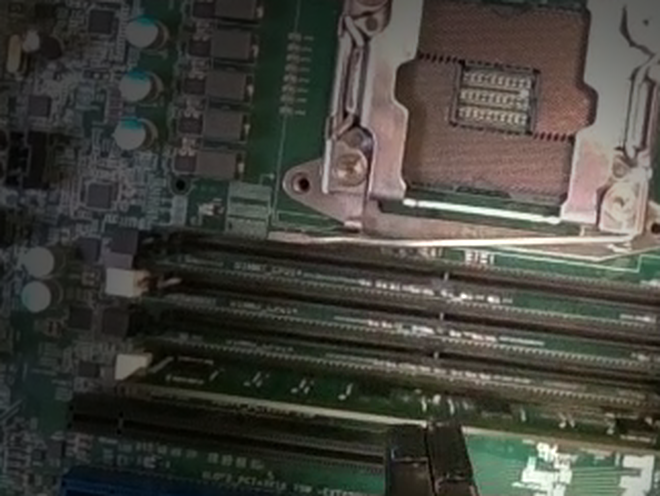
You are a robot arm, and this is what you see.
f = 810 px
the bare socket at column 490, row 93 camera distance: 20.5 centimeters
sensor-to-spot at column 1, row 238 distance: 21.9 centimeters
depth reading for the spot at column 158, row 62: 21.3 centimeters
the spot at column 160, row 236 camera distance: 20.3 centimeters
